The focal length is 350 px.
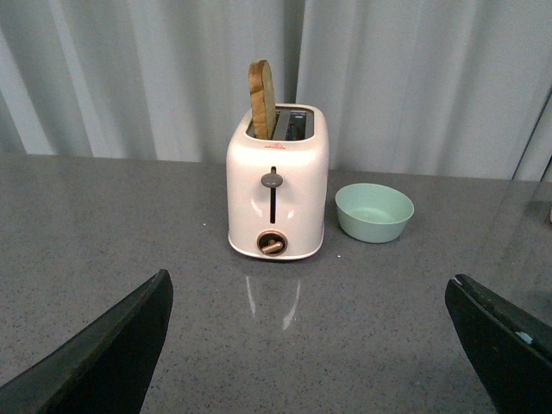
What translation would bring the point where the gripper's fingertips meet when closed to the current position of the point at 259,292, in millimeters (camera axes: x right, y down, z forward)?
(-29, 78, 321)

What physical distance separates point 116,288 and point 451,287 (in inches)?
16.34

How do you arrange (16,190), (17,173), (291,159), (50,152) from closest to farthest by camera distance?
(291,159), (16,190), (17,173), (50,152)

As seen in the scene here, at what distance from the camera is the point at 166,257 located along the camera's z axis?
47.6cm

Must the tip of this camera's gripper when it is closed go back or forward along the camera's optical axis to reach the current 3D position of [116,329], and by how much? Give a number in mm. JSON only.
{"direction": "back", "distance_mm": 28}

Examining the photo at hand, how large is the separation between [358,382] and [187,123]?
0.566 m

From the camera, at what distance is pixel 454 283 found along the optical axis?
96 mm

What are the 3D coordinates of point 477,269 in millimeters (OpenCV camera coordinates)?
(278, 79, 470)

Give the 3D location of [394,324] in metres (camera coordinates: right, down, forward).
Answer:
(0.134, 0.127, 0.386)

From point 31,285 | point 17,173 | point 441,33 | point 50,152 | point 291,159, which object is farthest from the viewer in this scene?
point 50,152

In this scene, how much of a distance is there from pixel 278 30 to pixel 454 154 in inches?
16.65

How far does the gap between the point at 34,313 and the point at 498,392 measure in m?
0.455

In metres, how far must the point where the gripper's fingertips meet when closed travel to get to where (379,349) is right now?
0.300

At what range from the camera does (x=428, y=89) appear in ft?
2.064

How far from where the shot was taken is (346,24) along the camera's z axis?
1.886 ft

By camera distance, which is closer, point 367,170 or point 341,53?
point 341,53

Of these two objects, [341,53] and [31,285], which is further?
[341,53]

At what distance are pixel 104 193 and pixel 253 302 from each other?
0.388 meters

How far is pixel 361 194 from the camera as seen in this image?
57.9cm

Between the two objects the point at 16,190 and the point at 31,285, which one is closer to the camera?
the point at 31,285

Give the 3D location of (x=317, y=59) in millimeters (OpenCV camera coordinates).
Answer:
(74, -267, 599)

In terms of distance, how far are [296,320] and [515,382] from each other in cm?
32.5

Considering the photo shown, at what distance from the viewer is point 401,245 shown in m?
0.514

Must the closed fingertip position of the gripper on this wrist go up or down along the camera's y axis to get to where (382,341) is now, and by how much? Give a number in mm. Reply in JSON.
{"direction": "down", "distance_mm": 117}

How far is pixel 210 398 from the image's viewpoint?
309mm

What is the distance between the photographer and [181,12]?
1.938ft

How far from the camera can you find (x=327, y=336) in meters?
0.370
